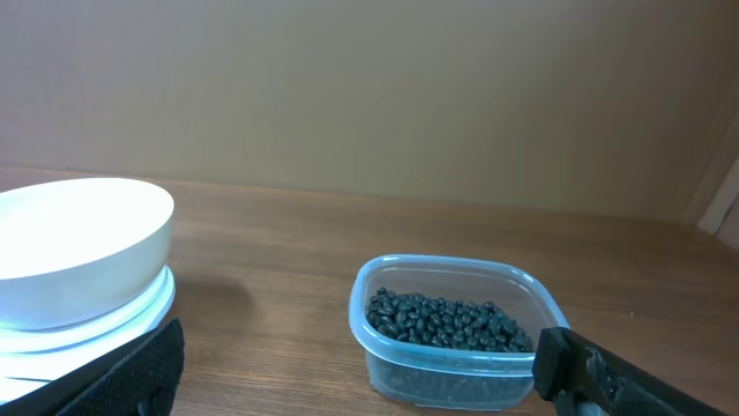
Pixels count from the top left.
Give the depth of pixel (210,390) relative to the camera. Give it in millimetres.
Pixel (210,390) is at a depth of 285 millimeters.
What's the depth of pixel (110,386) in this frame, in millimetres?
Pixel (110,386) has a depth from the camera of 68 millimeters.
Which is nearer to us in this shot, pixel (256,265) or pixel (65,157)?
Between pixel (256,265) and pixel (65,157), the one that comes first in depth is pixel (256,265).
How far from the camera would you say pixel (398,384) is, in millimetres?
Along the camera's viewing axis, pixel (398,384) is 271 millimeters out.
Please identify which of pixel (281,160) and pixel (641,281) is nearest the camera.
Between pixel (281,160) and pixel (641,281), the lens is nearest to pixel (641,281).
